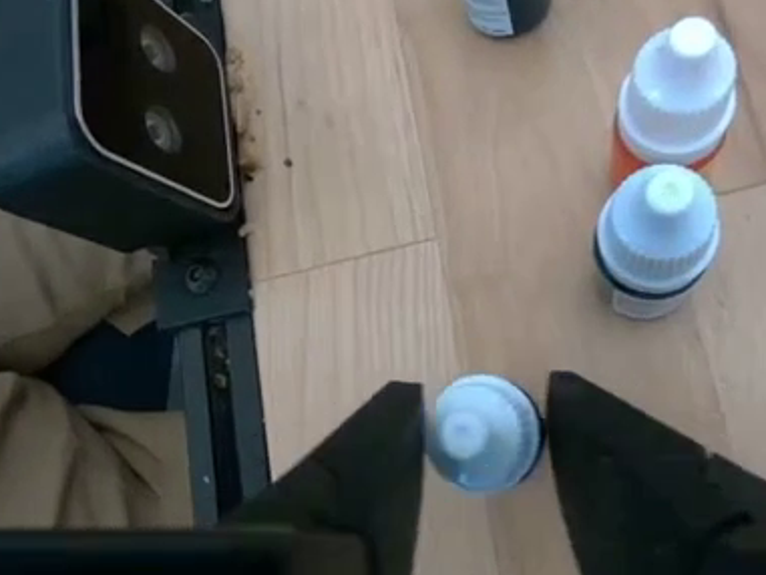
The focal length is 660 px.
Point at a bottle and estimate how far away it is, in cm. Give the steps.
Position in the image: (676, 101)
Endpoints: (620, 98), (734, 108)
Apparent size = √((734 - 620)² + (108 - 98)²) = 114 px
Physical size ≈ 1.6 cm
Distance = focal length × physical size / apparent size = 660 × 1.6 / 114 = 9.3 cm
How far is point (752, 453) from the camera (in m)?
0.118
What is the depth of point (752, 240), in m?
0.125
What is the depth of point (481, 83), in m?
0.145
